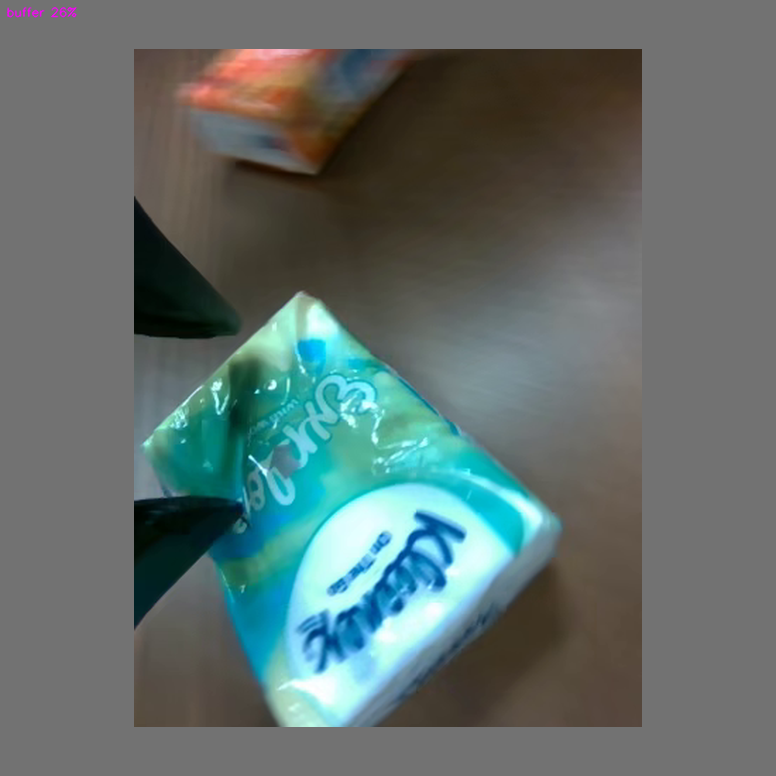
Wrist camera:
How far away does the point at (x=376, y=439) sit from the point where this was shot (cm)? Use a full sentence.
By my estimate, the point at (x=376, y=439) is 8.0 cm from the camera.

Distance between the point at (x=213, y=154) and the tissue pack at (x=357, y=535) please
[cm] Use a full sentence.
Measured in 3D, the distance from the point at (x=213, y=154) to the tissue pack at (x=357, y=535) is 19.0 cm.

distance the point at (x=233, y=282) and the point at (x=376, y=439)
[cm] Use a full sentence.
Taking depth into account, the point at (x=233, y=282) and the point at (x=376, y=439) are 10.0 cm apart.

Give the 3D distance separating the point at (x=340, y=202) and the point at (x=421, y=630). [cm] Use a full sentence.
The straight-line distance between the point at (x=340, y=202) and the point at (x=421, y=630) is 13.8 cm.

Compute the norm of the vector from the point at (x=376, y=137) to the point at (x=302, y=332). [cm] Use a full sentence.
Between the point at (x=376, y=137) and the point at (x=302, y=332), the distance is 11.0 cm.

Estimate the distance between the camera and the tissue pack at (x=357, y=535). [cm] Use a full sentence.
From the lens, the tissue pack at (x=357, y=535) is about 7.3 cm away.

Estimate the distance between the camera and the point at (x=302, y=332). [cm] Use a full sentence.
From where the picture was taken, the point at (x=302, y=332) is about 9.6 cm away.

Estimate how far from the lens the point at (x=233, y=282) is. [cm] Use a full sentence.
Relative to the camera, the point at (x=233, y=282) sits at a depth of 15.6 cm.

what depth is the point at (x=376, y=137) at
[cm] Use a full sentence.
Seen from the camera, the point at (x=376, y=137) lies at a depth of 17.1 cm.

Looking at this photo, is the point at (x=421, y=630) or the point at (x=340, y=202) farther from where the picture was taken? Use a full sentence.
When the point at (x=421, y=630) and the point at (x=340, y=202) are compared by camera distance, the farther is the point at (x=340, y=202).

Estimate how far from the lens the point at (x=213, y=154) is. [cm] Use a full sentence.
Seen from the camera, the point at (x=213, y=154) lies at a depth of 20.0 cm.

